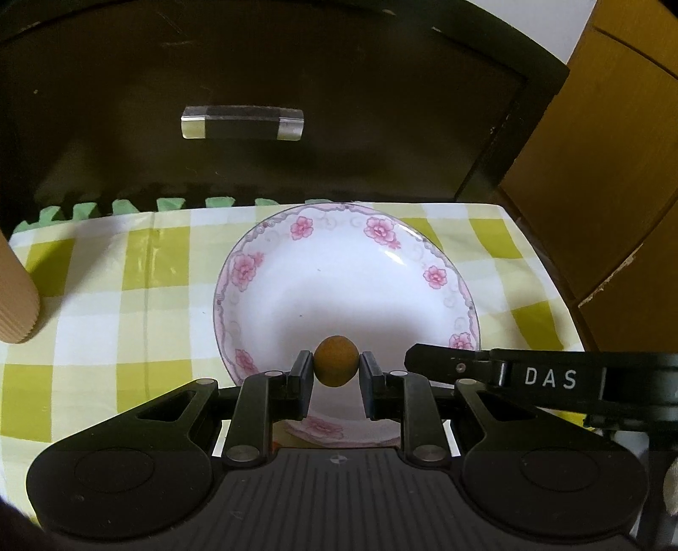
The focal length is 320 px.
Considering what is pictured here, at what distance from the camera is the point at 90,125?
170mm

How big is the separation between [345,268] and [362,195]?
0.095 m

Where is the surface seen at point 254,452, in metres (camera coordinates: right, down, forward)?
(-0.018, 0.036, 0.061)

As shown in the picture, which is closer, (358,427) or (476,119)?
(358,427)

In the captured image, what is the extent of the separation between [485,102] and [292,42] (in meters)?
0.175

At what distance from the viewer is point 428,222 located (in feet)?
1.020

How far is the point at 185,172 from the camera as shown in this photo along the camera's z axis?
0.239 metres

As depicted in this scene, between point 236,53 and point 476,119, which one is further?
point 476,119

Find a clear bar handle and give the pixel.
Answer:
(242, 123)

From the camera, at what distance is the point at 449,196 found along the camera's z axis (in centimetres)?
32.8

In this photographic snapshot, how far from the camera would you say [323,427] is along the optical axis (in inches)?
6.66

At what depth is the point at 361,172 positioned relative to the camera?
28.2cm

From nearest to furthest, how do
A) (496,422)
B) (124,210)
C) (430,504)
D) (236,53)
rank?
(430,504), (496,422), (236,53), (124,210)

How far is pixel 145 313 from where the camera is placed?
197 millimetres

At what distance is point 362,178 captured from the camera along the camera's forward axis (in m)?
0.287

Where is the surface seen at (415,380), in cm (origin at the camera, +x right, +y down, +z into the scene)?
(2.6, 3.1, 10.0)

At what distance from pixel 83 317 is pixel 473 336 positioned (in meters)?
0.292

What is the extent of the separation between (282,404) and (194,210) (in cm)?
21.4
